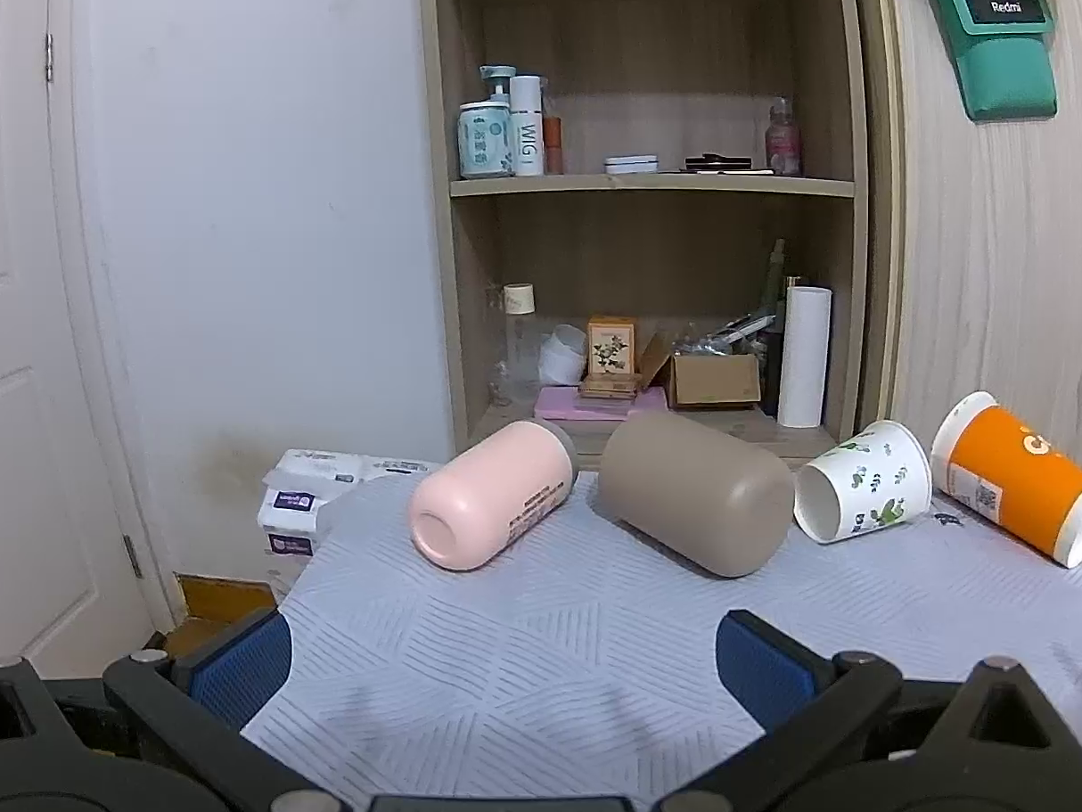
Suppose the tall orange cup was accidentally set down in the pink bottle at pixel x=495, y=491's spot. To return it, should it go right or left in this view? right
Which sits closer to the frame's left border: the pink bottle at pixel x=495, y=491 or the tall orange cup? the pink bottle
